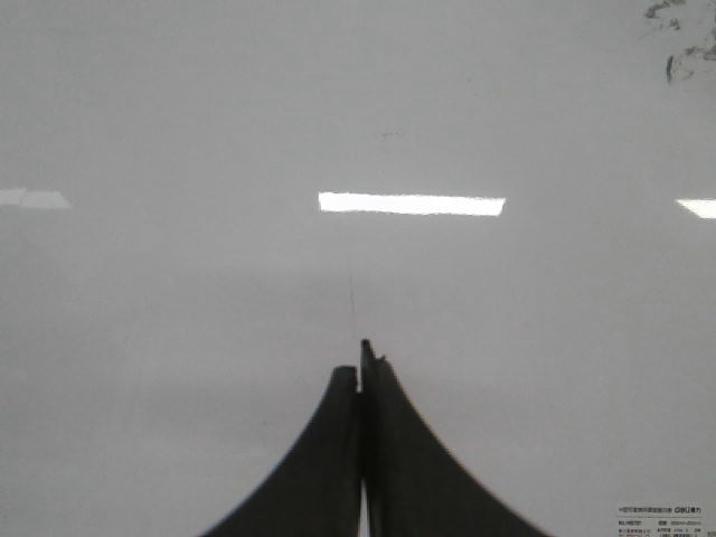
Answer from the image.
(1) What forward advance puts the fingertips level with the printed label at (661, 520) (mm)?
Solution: 108
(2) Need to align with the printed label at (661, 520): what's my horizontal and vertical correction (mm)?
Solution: right by 144, down by 142
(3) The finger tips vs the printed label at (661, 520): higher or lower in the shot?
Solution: higher
